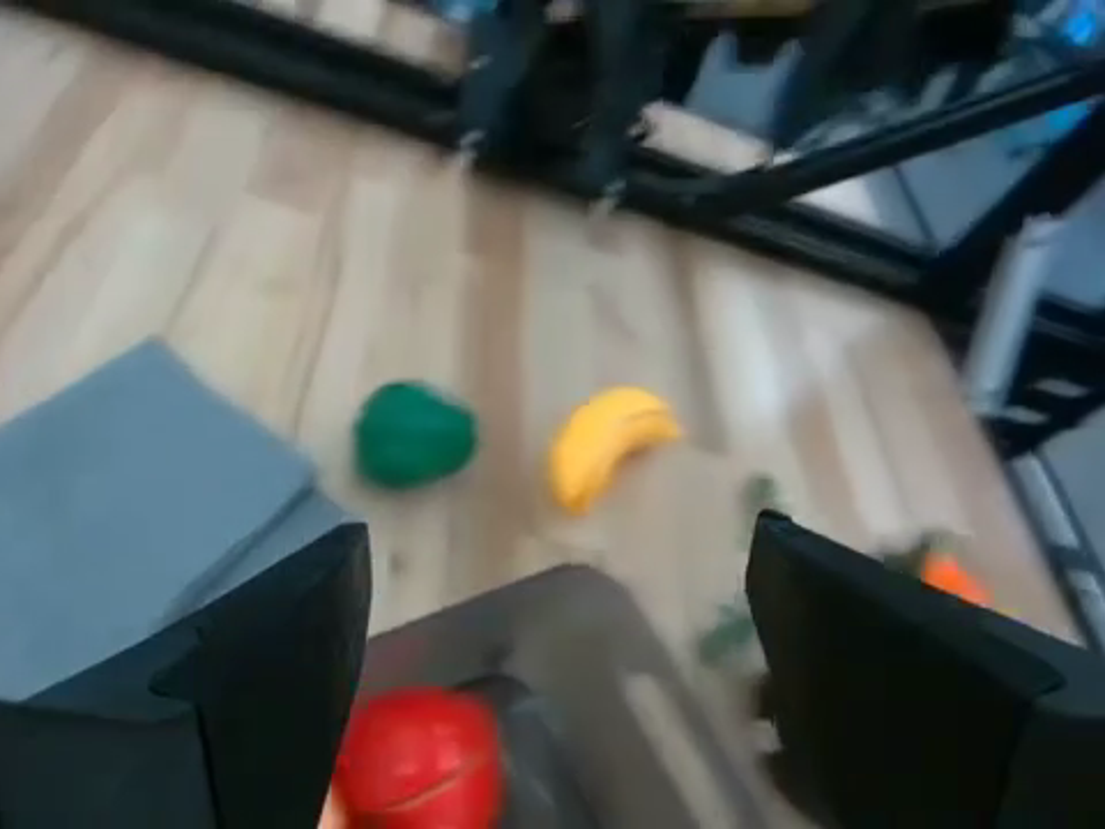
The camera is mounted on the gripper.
camera depth of the green fruit located at (415, 427) = 323 millimetres
width of the green fruit located at (415, 427) in scene = 53 millimetres
farther item, the red fruit located at (420, 772) vs the yellow banana = the yellow banana
